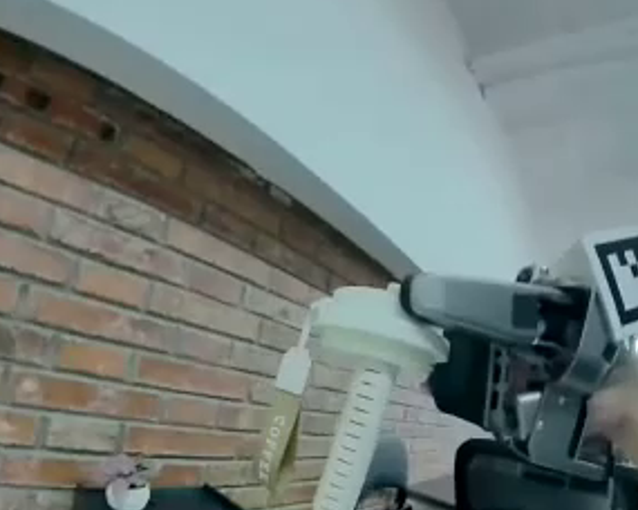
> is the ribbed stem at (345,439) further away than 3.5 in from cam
Yes
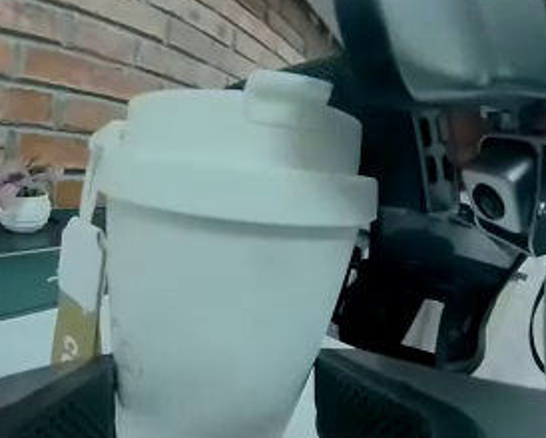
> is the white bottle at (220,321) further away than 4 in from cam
No
